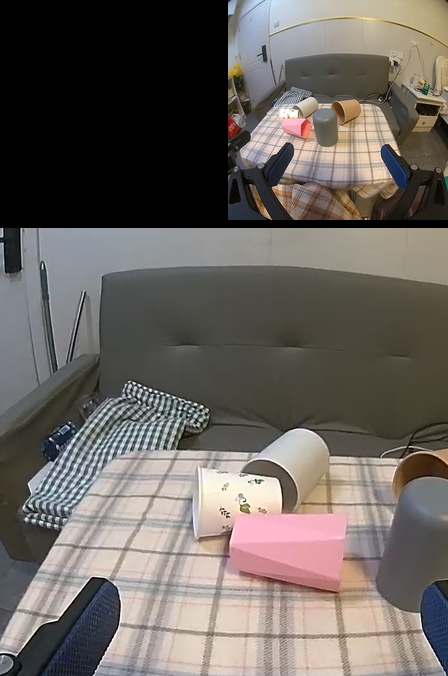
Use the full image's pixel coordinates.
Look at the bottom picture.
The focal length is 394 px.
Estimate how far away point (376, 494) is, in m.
0.471
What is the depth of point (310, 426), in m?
1.087
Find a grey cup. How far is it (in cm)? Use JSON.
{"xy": [427, 542], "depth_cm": 27.9}
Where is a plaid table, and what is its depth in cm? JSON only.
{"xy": [283, 649], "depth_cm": 27.9}
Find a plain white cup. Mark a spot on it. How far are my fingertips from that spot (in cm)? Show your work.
Where the fingertips would meet: pixel (269, 576), depth ≈ 13.1 cm
Plain white cup: pixel (292, 459), depth ≈ 40.7 cm
Forward = object depth − fingertip depth = 40.7 − 13.1 = 27.6 cm
Right of the fingertips ≈ 2.3 cm
Down from the fingertips ≈ -5.0 cm
Total distance = √(forward² + right² + down²) = √(27.6² + 2.3² + (-5.0)²) = 28.1 cm
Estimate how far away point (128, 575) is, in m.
0.336
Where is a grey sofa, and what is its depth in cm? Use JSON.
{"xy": [283, 355], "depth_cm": 102.9}
